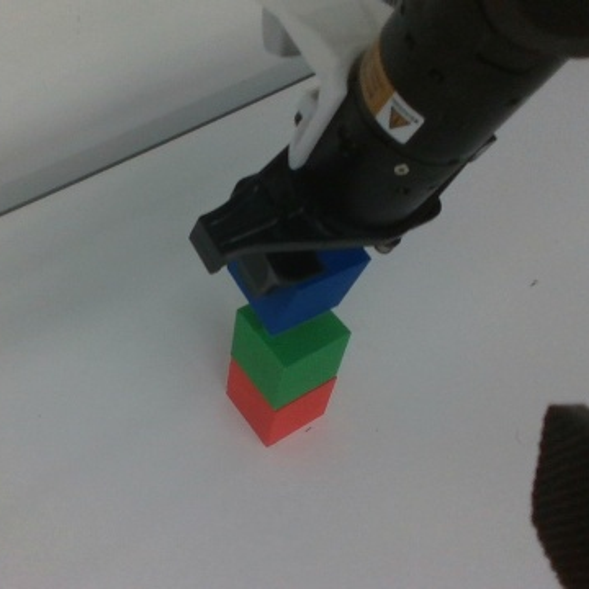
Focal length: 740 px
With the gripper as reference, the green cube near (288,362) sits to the right.
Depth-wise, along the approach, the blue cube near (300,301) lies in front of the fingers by 0.264m.
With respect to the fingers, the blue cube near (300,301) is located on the right.
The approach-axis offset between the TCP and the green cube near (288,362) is 0.277m.
